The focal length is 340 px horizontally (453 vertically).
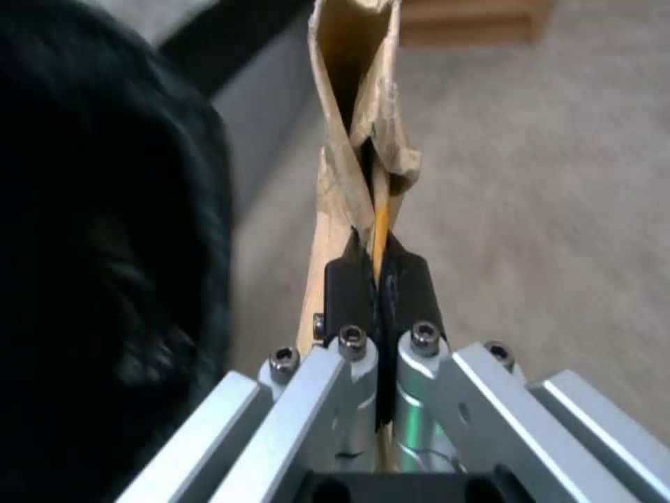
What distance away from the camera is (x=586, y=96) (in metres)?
0.661

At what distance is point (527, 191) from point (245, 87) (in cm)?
56.2

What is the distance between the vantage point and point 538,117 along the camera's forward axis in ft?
2.194

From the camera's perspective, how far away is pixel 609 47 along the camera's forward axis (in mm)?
720

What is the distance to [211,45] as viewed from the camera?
63.0 centimetres

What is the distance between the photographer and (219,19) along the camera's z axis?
2.020ft

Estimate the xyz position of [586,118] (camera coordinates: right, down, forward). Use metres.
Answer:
(0.463, -0.185, 0.625)

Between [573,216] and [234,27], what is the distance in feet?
2.132

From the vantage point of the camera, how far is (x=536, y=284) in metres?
0.473

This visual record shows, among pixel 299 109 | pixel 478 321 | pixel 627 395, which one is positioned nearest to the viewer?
pixel 627 395

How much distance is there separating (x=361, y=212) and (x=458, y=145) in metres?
0.632

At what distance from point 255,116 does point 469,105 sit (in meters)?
0.475

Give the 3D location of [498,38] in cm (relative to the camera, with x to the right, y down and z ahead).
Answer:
(39.8, -39.3, 82.9)

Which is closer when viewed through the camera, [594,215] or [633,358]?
[633,358]

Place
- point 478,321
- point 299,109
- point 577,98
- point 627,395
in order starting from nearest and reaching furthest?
point 627,395, point 478,321, point 577,98, point 299,109

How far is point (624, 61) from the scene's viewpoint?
0.681m

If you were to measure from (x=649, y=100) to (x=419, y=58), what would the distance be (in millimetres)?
521

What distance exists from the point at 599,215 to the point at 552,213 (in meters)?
0.060

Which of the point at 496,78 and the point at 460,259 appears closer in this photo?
the point at 460,259

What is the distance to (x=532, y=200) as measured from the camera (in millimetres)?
556

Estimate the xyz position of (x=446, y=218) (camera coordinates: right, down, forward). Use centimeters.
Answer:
(19.1, -4.3, 59.1)

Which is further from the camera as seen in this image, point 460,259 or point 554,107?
point 554,107

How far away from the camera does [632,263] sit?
447 millimetres
